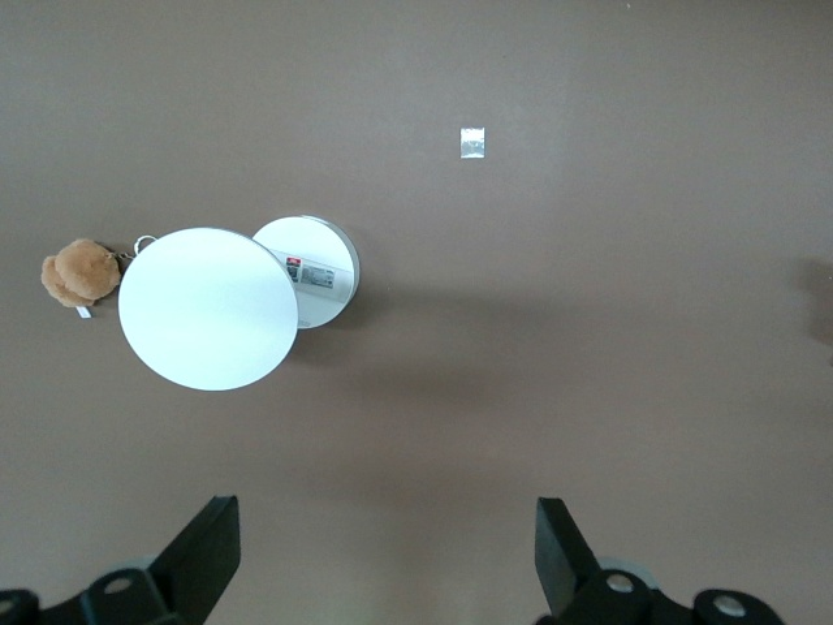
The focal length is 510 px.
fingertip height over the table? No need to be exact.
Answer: 40 centimeters
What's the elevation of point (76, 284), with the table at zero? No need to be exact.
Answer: 3 centimeters
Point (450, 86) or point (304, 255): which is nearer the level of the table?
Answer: Point (450, 86)
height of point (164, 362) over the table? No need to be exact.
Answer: 22 centimeters
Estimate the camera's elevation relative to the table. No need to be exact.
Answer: 55 centimeters
